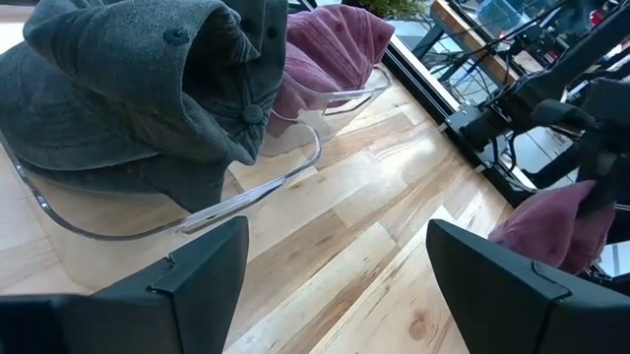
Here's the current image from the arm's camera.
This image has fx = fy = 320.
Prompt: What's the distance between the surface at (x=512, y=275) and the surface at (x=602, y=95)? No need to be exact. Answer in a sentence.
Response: A string stretched from the surface at (x=512, y=275) to the surface at (x=602, y=95) would measure 34 cm.

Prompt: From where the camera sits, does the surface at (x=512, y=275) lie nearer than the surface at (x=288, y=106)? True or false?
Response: True.

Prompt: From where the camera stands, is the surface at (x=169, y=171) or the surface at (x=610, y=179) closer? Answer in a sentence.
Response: Checking the surface at (x=169, y=171) against the surface at (x=610, y=179), the one with less depth is the surface at (x=169, y=171).

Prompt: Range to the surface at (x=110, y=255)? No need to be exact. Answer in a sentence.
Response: The camera sees the surface at (x=110, y=255) at a depth of 22 cm.

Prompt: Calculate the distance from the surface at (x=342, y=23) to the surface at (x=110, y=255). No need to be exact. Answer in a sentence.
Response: The surface at (x=342, y=23) and the surface at (x=110, y=255) sit about 30 cm from each other.

